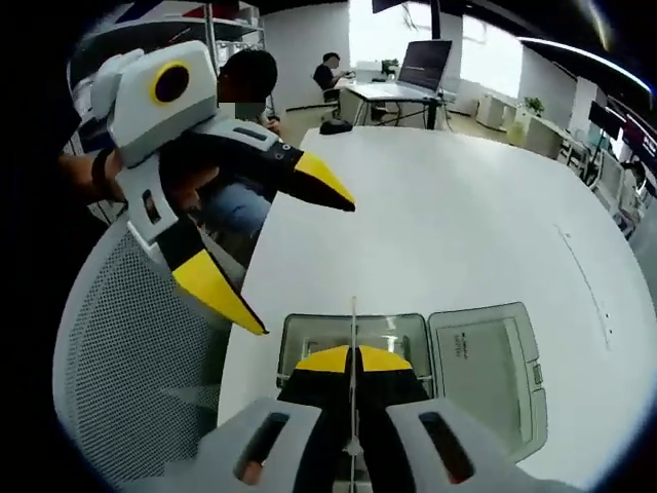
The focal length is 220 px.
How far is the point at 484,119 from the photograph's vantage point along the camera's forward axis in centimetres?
312.4

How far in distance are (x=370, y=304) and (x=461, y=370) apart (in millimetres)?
118

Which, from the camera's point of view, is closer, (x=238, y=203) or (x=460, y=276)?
(x=460, y=276)

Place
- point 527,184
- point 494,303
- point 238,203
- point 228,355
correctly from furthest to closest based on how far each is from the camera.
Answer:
1. point 238,203
2. point 527,184
3. point 494,303
4. point 228,355

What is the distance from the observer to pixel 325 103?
11.813ft

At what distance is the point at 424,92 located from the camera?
0.596 meters

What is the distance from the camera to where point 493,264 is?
0.251 metres

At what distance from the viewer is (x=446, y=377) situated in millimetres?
140

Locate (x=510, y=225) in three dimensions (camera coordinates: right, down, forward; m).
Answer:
(0.292, -0.045, 0.302)

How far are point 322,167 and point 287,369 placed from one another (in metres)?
0.149

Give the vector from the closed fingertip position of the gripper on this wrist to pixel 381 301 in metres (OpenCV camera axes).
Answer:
(0.028, -0.001, 0.102)

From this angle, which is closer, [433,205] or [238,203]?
[433,205]

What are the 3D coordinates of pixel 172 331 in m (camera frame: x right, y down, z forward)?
(-0.183, 0.085, 0.165)

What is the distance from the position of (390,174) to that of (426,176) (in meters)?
0.074

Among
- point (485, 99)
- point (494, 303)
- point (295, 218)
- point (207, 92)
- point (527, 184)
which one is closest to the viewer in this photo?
point (207, 92)

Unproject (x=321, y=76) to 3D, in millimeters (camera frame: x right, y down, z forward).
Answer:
(-375, -2757, 2603)

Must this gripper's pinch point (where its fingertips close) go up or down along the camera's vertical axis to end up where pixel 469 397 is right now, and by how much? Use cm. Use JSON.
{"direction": "down", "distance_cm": 6.7}

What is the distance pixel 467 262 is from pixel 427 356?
0.160 meters

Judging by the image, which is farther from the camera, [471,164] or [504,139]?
[504,139]

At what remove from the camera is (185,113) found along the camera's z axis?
87 millimetres

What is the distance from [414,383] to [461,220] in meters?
0.307

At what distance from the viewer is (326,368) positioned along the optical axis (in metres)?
0.083

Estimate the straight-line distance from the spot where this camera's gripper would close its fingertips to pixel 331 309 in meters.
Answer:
0.102

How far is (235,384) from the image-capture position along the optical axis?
168 mm

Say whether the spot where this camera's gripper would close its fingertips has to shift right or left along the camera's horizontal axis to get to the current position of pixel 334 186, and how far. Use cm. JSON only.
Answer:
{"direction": "left", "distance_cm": 1.8}

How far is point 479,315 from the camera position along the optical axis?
6.73 inches

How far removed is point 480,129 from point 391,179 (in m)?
4.212
